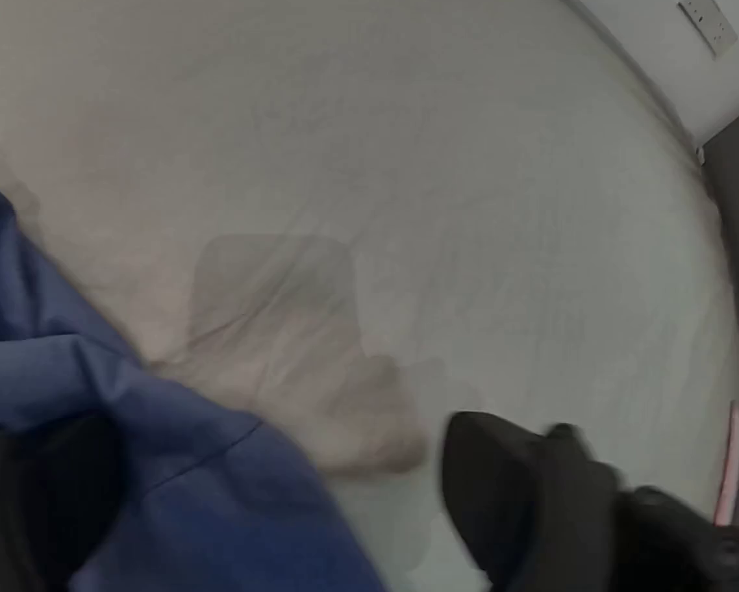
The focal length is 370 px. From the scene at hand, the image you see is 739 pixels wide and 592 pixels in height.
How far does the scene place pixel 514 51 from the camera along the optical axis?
0.240 meters

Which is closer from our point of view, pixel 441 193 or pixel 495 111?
pixel 441 193

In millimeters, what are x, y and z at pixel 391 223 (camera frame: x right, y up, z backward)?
(8, 26, -133)

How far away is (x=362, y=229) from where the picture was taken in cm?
12.6

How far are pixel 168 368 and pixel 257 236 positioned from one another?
0.048 metres

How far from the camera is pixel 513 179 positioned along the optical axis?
0.581 ft

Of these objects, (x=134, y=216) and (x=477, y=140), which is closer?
(x=134, y=216)

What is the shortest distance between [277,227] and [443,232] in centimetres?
6.6

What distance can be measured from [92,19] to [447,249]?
0.180 metres

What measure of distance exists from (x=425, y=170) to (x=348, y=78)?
5.4 cm

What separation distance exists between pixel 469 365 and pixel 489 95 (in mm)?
158

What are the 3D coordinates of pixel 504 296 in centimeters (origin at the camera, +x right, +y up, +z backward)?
(5.7, -0.1, -15.1)

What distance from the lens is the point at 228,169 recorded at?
0.355 feet

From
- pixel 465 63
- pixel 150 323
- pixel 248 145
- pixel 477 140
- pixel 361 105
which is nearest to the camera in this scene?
pixel 150 323

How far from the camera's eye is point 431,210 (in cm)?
14.3

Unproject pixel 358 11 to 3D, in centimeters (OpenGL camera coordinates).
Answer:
(0.2, 15.6, -16.5)

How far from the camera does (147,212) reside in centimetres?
9.4

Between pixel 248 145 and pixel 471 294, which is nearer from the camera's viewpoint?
pixel 248 145

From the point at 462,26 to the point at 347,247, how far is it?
0.210 metres

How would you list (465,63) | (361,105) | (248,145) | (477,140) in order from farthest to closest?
1. (465,63)
2. (477,140)
3. (361,105)
4. (248,145)

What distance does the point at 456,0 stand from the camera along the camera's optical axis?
0.749 ft

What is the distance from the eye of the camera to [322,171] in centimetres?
12.4

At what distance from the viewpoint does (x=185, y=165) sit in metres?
0.102
